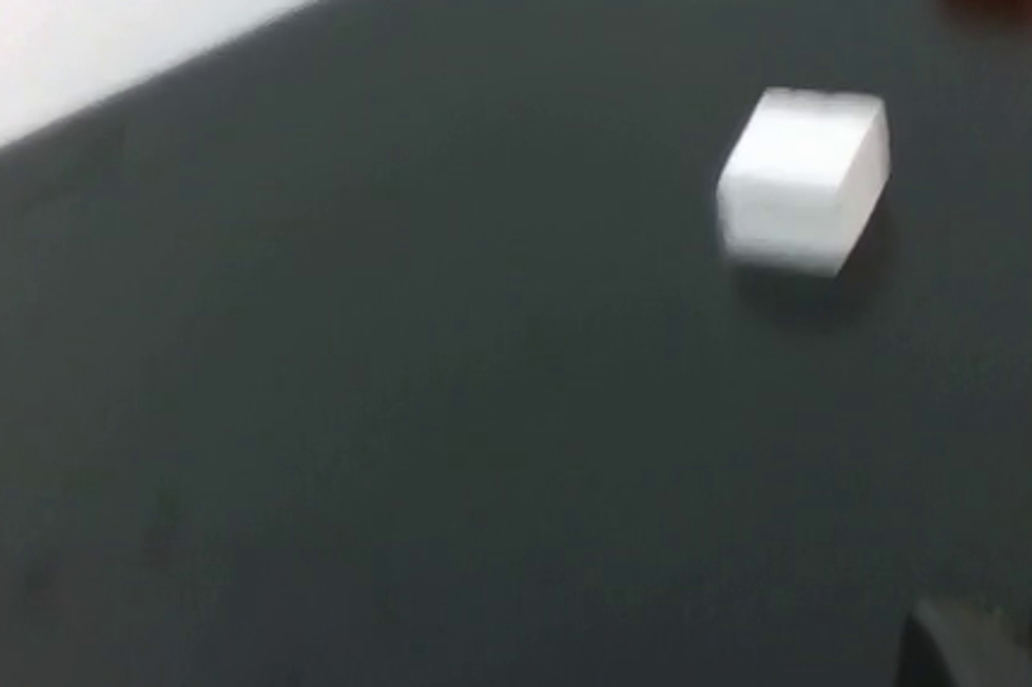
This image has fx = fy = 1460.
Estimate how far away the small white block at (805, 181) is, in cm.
41.3
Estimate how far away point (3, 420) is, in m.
0.463
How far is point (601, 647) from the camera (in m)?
0.340
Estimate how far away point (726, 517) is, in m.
0.356
